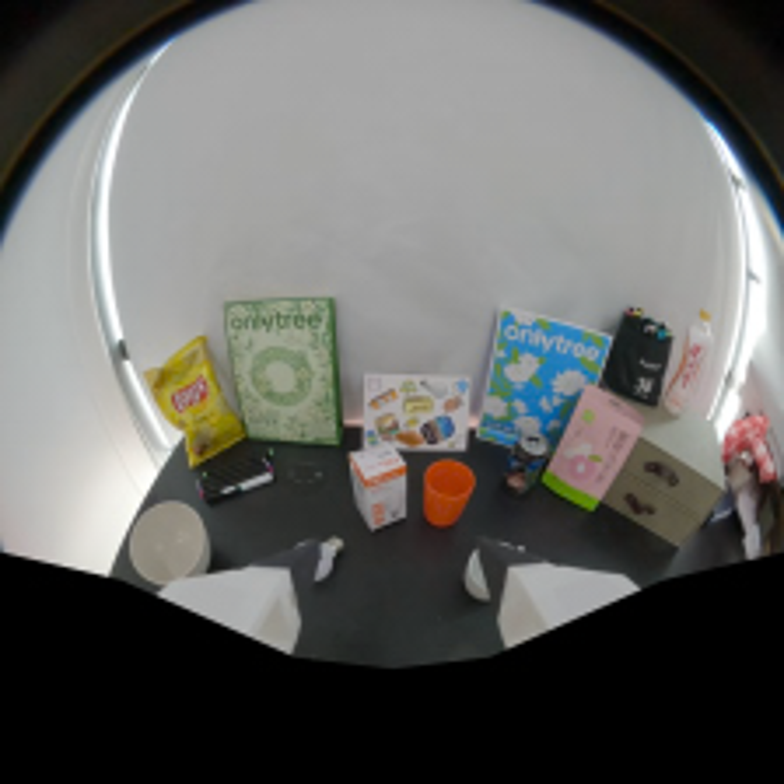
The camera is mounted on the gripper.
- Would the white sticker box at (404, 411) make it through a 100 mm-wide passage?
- no
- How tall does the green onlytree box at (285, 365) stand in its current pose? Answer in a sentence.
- As it sits, the green onlytree box at (285, 365) is 284 mm tall.
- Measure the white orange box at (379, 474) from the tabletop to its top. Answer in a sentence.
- The white orange box at (379, 474) rises 128 mm from the tabletop.
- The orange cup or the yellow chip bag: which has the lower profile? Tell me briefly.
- The one that's less tall is the orange cup.
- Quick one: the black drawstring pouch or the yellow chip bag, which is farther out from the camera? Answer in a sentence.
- Measured from the camera, the farther of the yellow chip bag and the black drawstring pouch is the yellow chip bag.
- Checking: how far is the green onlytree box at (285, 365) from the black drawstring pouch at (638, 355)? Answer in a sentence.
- The segment joining the green onlytree box at (285, 365) and the black drawstring pouch at (638, 355) has a length of 653 mm.
